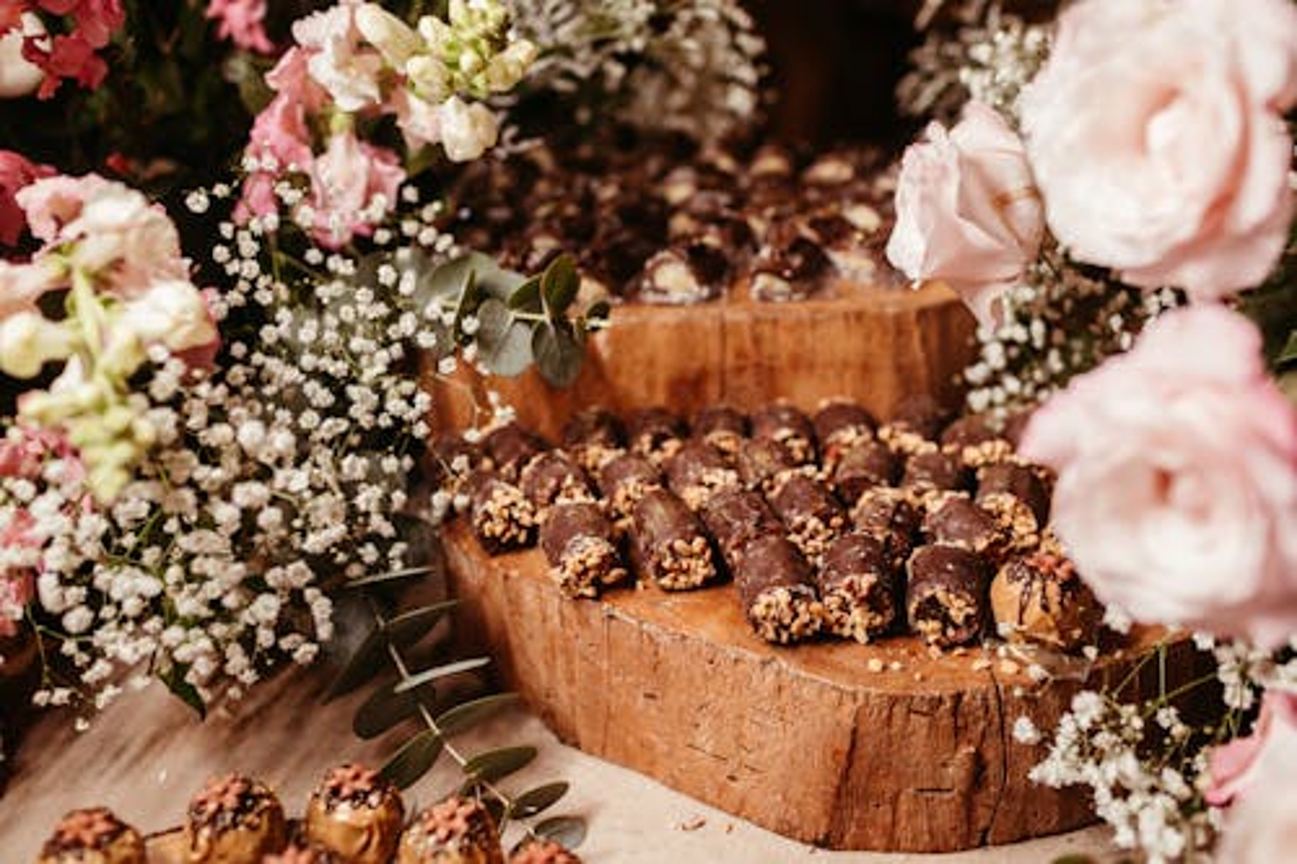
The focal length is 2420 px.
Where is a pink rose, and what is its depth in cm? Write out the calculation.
Position in the image: (968, 211)
Edge pixels: (971, 102), (979, 320)
Span in pixels = sqrt((979 - 971)**2 + (320 - 102)**2) = 218 px
Actual span ~ 6.5 cm
Depth = focal length * actual span / span in pixels = 2420 * 6.5 / 218 = 72.2 cm
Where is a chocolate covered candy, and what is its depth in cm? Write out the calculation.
Position in the image: (857, 587)
Edge pixels: (852, 533), (865, 642)
Span in pixels = sqrt((865 - 852)**2 + (642 - 533)**2) = 110 px
Actual span ~ 3.5 cm
Depth = focal length * actual span / span in pixels = 2420 * 3.5 / 110 = 77.0 cm
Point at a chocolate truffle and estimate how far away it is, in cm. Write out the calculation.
Position in the image: (1044, 603)
Edge pixels: (997, 577), (1098, 629)
Span in pixels = sqrt((1098 - 997)**2 + (629 - 577)**2) = 114 px
Actual span ~ 3.6 cm
Depth = focal length * actual span / span in pixels = 2420 * 3.6 / 114 = 76.4 cm
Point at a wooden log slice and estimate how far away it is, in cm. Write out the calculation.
Position in the image: (784, 709)
Edge pixels: (463, 631), (1085, 797)
Span in pixels = sqrt((1085 - 463)**2 + (797 - 631)**2) = 644 px
Actual span ~ 20.9 cm
Depth = focal length * actual span / span in pixels = 2420 * 20.9 / 644 = 78.5 cm
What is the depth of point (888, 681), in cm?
76.2
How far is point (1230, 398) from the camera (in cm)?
59.9
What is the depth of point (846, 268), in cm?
95.9
